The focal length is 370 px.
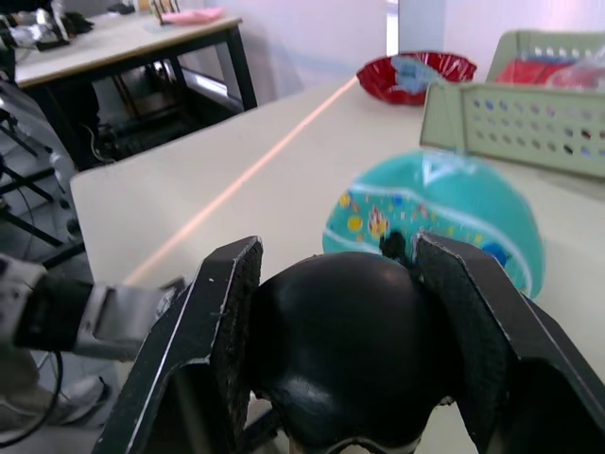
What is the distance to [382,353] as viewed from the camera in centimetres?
6.8

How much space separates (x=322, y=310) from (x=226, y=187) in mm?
552

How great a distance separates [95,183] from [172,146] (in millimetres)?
166

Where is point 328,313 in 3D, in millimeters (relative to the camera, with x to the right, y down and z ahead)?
(5, 17, 74)

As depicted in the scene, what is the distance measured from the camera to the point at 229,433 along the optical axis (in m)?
0.062

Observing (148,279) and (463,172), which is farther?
(148,279)

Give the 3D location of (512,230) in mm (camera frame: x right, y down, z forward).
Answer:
(146, 3, 254)

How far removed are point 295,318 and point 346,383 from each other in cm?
1.6

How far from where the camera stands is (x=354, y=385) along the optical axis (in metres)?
0.066

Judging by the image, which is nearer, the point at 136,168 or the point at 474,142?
the point at 474,142

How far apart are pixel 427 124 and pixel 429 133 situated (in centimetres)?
1.6

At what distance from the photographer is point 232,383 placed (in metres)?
0.065

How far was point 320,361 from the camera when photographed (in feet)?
0.223

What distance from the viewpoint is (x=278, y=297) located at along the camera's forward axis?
8.0cm

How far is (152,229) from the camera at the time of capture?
1.815 feet

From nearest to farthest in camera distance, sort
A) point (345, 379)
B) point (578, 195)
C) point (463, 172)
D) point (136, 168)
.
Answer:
point (345, 379) < point (463, 172) < point (578, 195) < point (136, 168)

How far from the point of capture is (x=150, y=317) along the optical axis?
12.42 inches

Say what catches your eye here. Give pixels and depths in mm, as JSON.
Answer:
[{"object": "black handle", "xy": [350, 351], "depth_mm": 68}]
